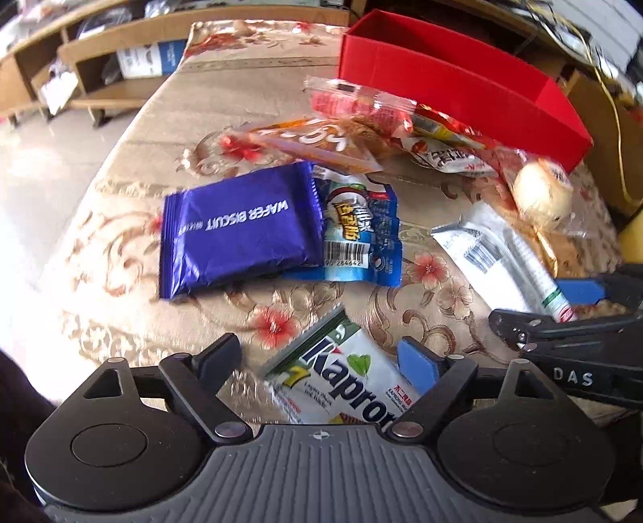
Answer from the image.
> depth check: the blue snack bag at (361, 237) vs the floral tablecloth at (192, 105), which is farther
The floral tablecloth
> Determine whether the red box at (454, 77) or the purple pack at (237, 229) is closer to the camera.
The purple pack
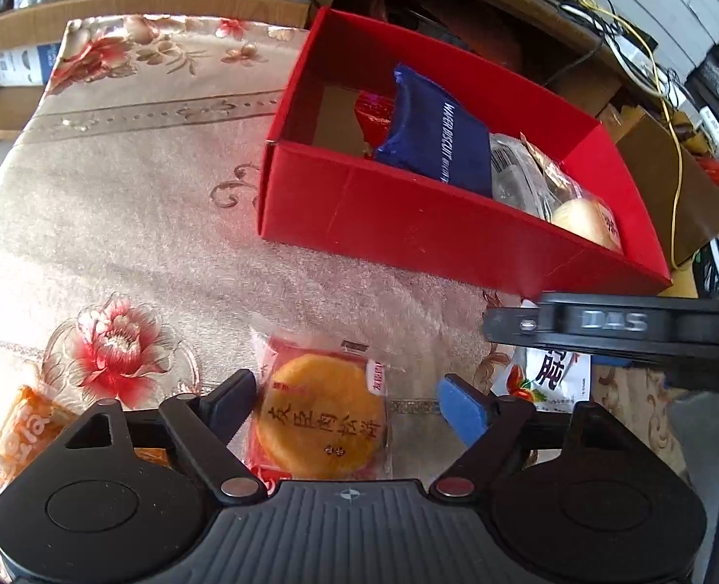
> depth check: the blue wafer pack at (441, 131) vs the red-edged wrapper at (321, 420), which is farther
The blue wafer pack
